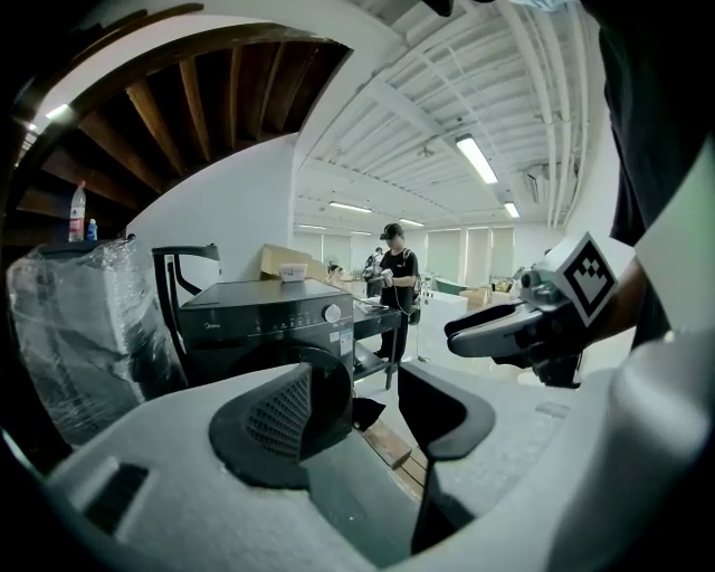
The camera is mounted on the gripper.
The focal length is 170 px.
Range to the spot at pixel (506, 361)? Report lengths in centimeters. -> About 13.4 cm.
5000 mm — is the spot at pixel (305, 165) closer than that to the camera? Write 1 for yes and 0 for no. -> 1
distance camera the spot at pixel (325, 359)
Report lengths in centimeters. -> Close to 60.0 cm.
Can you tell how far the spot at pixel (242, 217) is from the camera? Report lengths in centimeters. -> It's roughly 148.4 cm from the lens.
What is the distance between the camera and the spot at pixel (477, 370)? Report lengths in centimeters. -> The depth is 181.0 cm.
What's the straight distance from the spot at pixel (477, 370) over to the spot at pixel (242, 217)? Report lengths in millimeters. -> Somewhere around 3341 mm.
